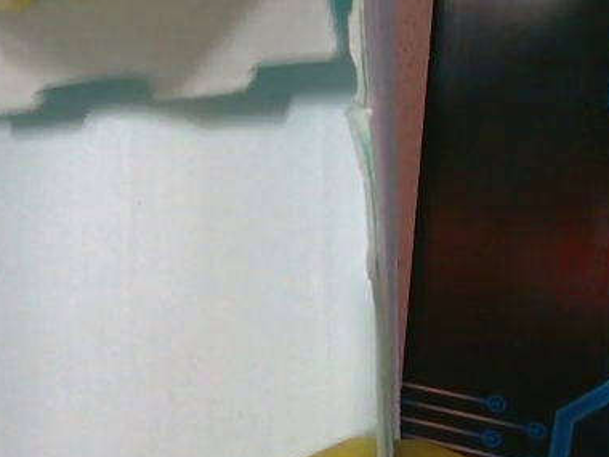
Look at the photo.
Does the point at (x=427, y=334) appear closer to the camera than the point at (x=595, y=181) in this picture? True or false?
False.
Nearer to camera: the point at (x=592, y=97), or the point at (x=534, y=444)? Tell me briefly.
The point at (x=592, y=97), it seems.
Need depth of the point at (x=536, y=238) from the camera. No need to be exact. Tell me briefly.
Looks like 517 mm.
